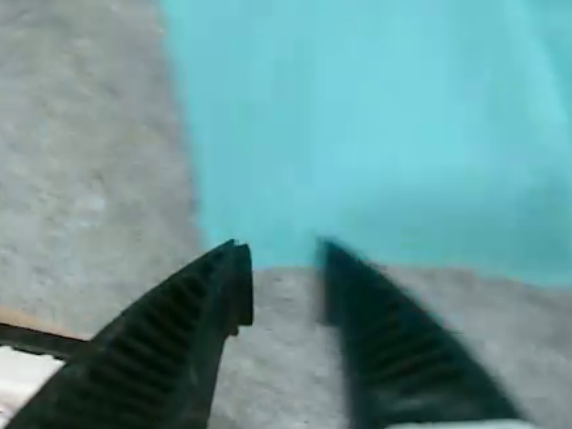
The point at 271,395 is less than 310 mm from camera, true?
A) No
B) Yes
B)
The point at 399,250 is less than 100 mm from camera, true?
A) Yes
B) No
B)
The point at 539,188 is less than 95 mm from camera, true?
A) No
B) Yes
A)
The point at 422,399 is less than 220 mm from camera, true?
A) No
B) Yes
B)
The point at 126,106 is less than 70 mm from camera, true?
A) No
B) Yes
A)
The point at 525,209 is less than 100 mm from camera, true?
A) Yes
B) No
B)
